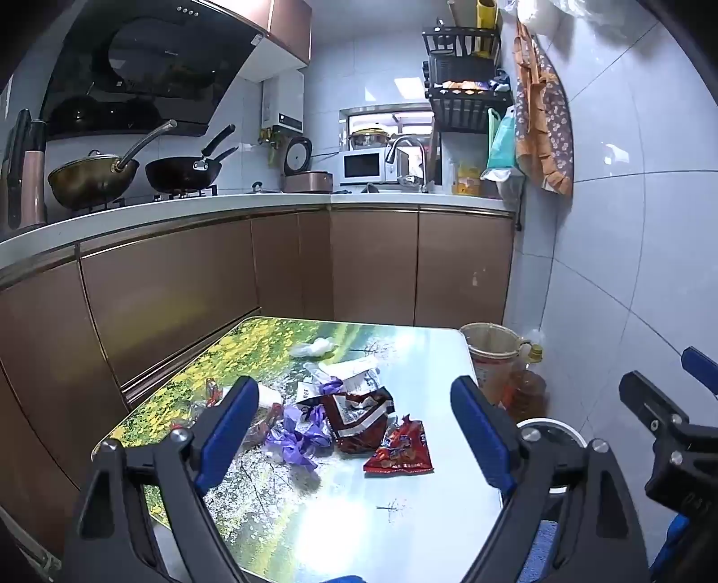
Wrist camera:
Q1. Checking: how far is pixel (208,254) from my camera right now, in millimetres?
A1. 672mm from the camera.

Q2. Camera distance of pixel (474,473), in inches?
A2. Estimated at 11in.

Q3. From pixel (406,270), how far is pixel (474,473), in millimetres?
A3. Around 1105mm, point to point.

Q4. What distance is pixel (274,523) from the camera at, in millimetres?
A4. The camera is 217mm from pixel (274,523).

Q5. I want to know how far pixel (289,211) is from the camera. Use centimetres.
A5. It's roughly 102cm from the lens.

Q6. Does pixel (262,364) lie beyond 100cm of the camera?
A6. no

